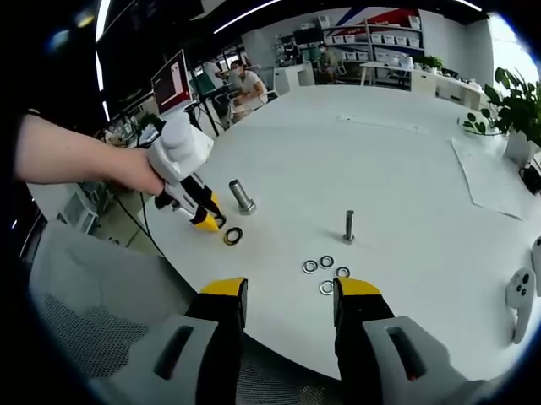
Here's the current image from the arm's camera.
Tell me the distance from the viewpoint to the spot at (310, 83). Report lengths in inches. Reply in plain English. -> The distance from the camera to the spot at (310, 83) is 135.0 inches.
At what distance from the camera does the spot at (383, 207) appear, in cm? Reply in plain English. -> From where the picture was taken, the spot at (383, 207) is about 25.7 centimetres away.
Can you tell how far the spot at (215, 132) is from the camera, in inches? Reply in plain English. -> The estimated depth of the spot at (215, 132) from the camera is 92.5 inches.
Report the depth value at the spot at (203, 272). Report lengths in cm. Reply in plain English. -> From where the picture was taken, the spot at (203, 272) is about 25.5 centimetres away.
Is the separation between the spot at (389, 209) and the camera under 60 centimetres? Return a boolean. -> True
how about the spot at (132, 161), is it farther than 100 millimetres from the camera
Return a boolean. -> True
